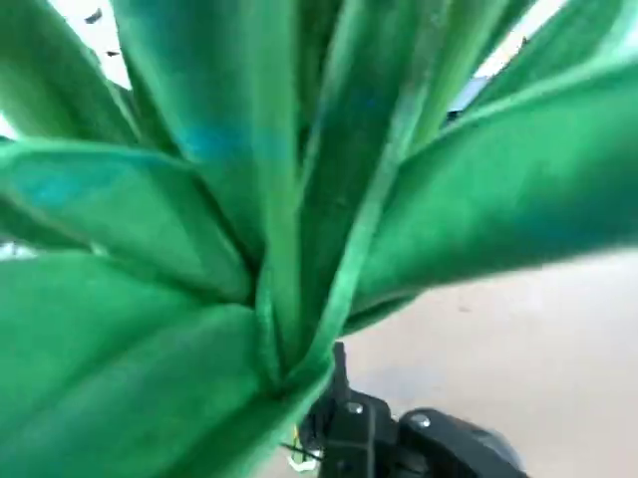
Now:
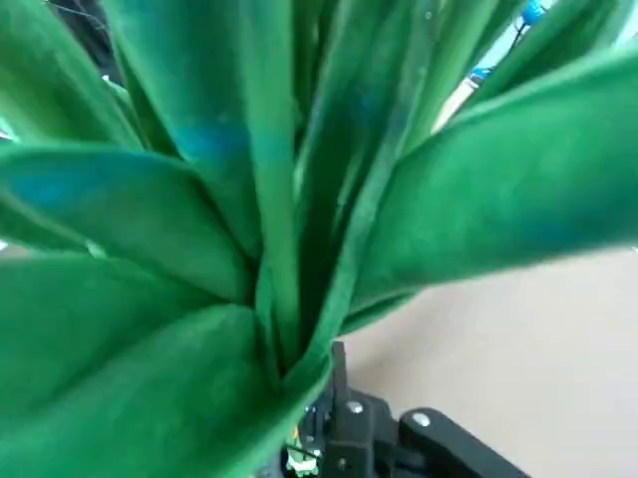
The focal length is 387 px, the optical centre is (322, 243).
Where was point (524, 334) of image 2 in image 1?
[605, 450]
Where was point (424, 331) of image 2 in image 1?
[525, 412]
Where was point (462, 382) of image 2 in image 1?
[541, 465]
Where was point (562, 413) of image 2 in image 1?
out of view
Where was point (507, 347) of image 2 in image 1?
[587, 454]
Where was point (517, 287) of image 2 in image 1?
[611, 411]
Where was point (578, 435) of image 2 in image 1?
out of view
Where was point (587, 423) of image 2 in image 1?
out of view
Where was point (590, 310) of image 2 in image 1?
out of view
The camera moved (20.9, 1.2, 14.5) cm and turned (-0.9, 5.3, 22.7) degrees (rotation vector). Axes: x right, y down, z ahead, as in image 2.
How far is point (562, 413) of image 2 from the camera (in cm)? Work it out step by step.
Match in image 1: out of view, so can't triangulate
Estimated depth ~ 46.0 cm
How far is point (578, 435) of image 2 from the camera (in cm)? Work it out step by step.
Match in image 1: out of view, so can't triangulate
Estimated depth ~ 45.3 cm
